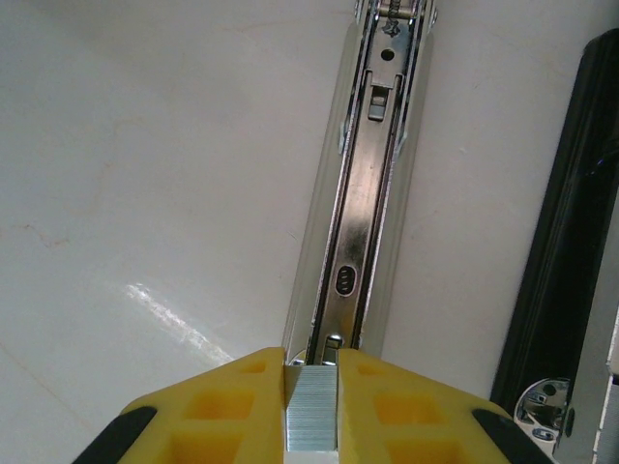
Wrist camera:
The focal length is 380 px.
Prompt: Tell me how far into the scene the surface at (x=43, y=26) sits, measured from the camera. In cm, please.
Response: 16.3 centimetres

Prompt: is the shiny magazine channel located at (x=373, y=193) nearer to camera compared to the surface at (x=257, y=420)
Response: no

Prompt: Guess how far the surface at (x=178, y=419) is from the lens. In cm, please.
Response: 6.0 centimetres

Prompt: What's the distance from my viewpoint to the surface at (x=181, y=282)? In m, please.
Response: 0.152 metres

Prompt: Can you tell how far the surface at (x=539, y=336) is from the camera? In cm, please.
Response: 12.9 centimetres

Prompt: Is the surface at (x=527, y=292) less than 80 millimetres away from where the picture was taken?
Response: no

